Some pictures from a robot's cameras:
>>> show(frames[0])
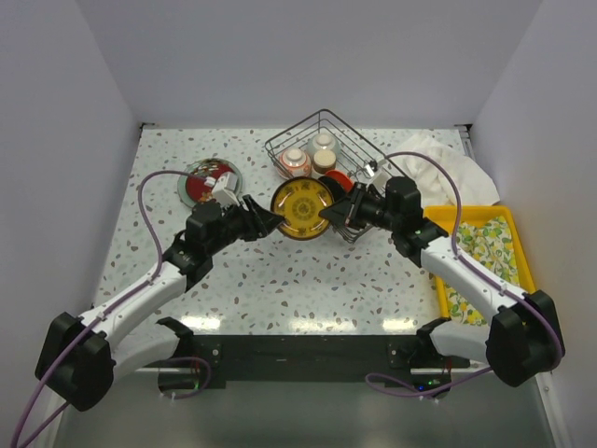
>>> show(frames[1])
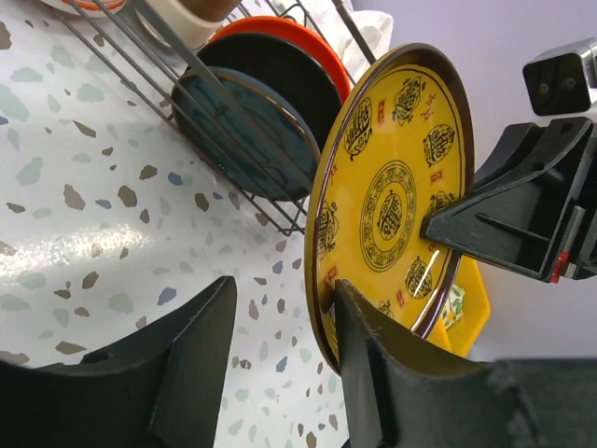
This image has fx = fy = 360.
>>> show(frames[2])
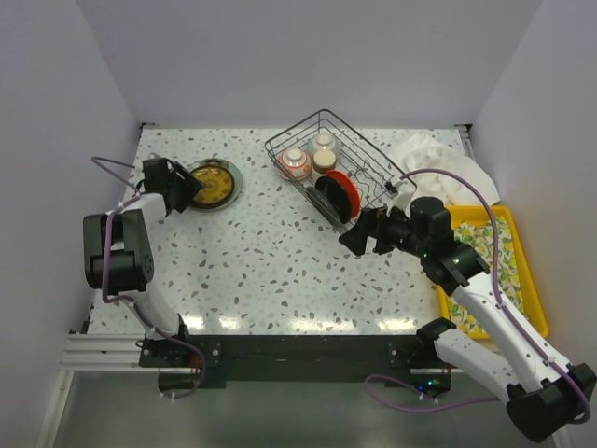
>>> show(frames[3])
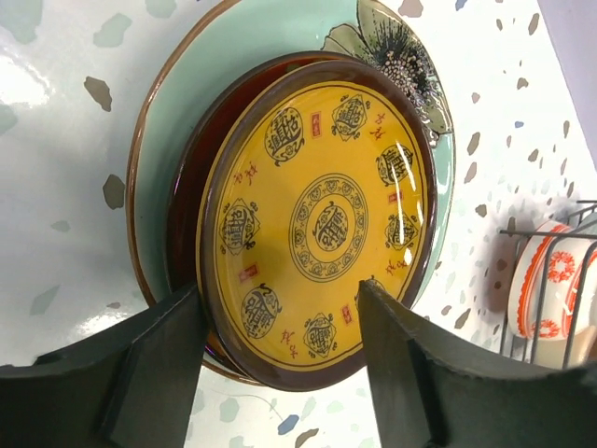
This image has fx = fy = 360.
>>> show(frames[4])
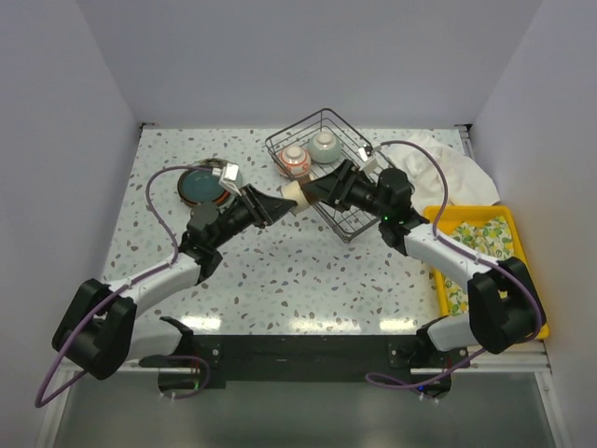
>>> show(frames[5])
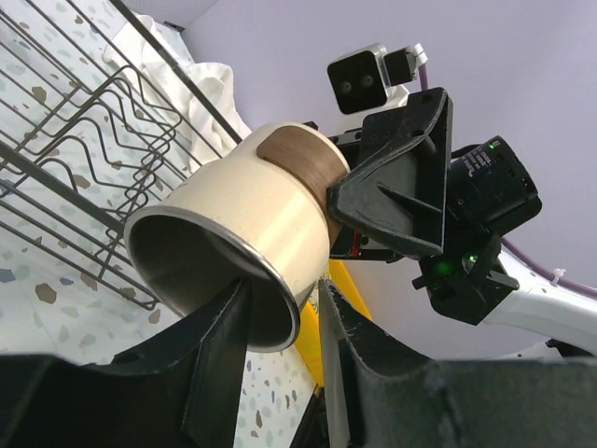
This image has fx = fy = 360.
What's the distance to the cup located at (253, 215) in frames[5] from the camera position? roughly 5.0 in
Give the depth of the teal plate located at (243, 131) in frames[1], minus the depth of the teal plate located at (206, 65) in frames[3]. 5.7 in
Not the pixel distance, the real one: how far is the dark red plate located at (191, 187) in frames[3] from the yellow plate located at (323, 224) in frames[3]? roughly 2.7 in
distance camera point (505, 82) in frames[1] roughly 25.4 in
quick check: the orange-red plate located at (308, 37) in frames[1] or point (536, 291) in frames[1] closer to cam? the orange-red plate located at (308, 37) in frames[1]
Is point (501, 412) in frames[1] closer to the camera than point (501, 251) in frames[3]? yes
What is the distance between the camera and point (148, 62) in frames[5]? roughly 22.1 in
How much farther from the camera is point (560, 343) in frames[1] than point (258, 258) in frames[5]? 21.6 in
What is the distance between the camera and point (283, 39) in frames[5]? roughly 29.2 in
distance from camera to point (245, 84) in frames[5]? roughly 30.9 in
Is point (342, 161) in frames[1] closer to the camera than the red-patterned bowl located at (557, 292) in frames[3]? yes
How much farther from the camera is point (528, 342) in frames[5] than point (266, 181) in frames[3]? 22.6 in
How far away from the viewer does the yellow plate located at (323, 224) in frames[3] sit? roughly 6.9 in
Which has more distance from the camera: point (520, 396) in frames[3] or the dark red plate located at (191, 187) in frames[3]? the dark red plate located at (191, 187) in frames[3]
